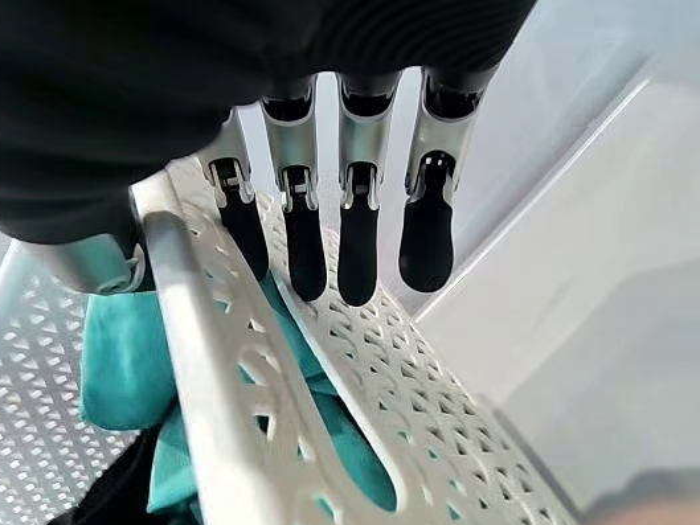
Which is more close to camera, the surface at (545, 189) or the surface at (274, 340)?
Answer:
the surface at (274, 340)
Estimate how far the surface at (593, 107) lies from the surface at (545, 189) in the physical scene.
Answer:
~7.7 centimetres
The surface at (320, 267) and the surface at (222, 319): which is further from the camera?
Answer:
the surface at (320, 267)
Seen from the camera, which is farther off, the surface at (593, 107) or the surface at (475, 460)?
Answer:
the surface at (593, 107)
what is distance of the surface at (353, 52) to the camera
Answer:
~7.2 centimetres
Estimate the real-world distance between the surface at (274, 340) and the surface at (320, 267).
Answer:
~5.5 centimetres
